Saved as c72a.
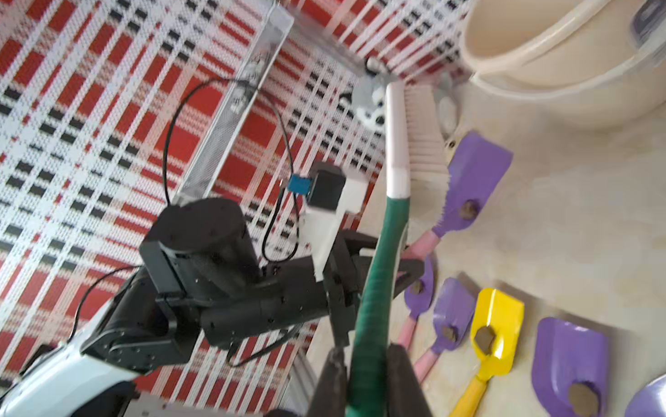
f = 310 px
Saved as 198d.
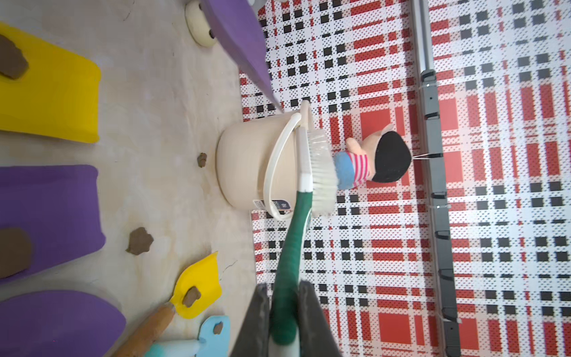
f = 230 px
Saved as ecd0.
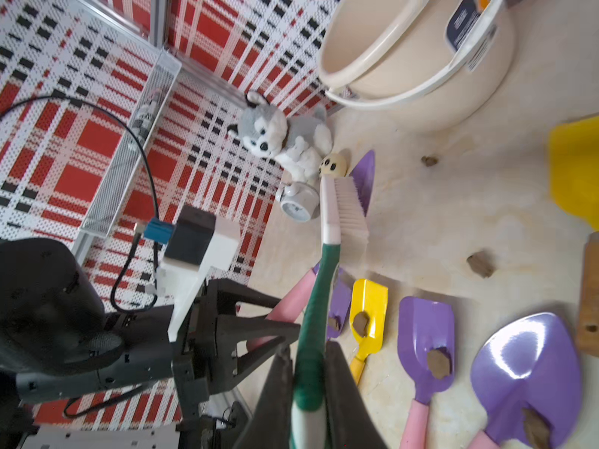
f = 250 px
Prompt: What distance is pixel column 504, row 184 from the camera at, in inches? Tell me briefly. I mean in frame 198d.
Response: The scene depth at pixel column 504, row 184 is 20.2 inches.

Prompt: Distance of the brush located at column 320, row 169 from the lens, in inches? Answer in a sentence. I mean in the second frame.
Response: The photo places the brush located at column 320, row 169 at a depth of 6.3 inches.

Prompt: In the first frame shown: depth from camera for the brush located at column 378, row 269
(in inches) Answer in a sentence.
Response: The scene depth at the brush located at column 378, row 269 is 4.3 inches.

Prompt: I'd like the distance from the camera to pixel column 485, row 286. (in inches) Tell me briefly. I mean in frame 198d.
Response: The depth of pixel column 485, row 286 is 20.8 inches.

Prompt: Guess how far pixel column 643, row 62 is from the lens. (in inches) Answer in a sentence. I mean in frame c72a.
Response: The z-distance from the camera to pixel column 643, row 62 is 9.8 inches.

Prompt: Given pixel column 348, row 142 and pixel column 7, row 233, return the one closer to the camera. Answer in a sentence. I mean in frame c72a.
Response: From the camera's viewpoint, the closer of pixel column 348, row 142 and pixel column 7, row 233 is pixel column 7, row 233.

